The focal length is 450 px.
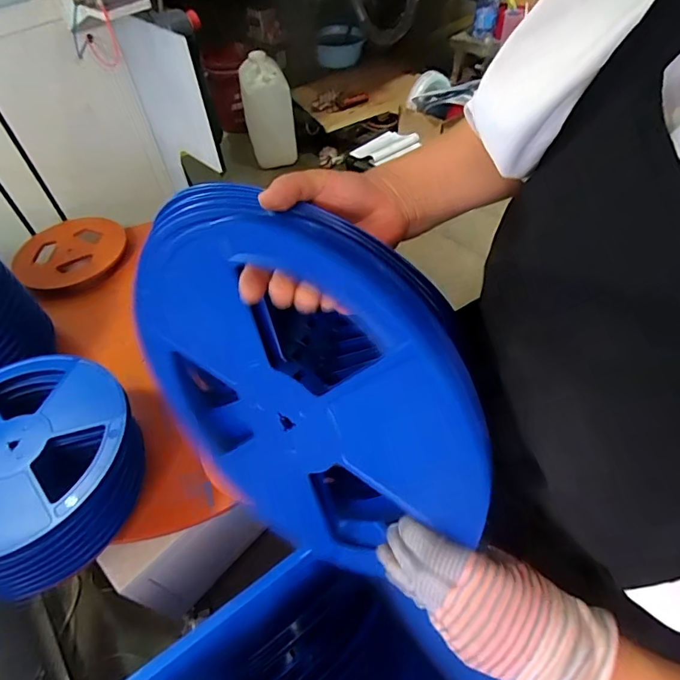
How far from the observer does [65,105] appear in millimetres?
1152

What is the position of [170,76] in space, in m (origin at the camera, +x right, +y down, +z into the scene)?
(-0.428, -0.666, 1.143)

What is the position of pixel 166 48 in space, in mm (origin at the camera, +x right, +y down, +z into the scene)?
(-407, -685, 1061)

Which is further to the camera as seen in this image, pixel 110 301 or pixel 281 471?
pixel 110 301

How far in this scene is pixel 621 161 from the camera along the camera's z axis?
0.20 metres

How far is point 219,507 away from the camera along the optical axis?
75.7 centimetres

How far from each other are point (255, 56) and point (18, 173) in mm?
1441

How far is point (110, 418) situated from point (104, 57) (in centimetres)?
93.2

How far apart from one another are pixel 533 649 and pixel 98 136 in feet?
4.70

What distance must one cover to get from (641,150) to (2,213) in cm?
143.5

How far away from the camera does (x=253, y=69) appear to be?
211.0 centimetres

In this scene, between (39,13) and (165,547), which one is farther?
(39,13)

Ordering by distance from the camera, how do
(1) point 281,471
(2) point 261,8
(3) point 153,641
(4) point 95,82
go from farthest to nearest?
(2) point 261,8 → (4) point 95,82 → (3) point 153,641 → (1) point 281,471

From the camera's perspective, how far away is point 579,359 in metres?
0.23

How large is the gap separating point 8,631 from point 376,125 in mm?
2424

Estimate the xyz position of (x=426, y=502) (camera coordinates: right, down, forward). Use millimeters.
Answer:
(61, 115, 319)

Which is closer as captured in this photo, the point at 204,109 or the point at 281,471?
the point at 281,471

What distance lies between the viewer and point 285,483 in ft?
1.36

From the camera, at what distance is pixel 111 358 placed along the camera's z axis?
39.54 inches

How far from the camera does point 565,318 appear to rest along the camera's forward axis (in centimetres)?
22.9

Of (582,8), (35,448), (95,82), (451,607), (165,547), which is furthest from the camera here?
(95,82)

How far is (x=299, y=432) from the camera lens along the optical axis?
36.2 centimetres

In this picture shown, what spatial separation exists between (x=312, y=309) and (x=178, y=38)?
1034 mm
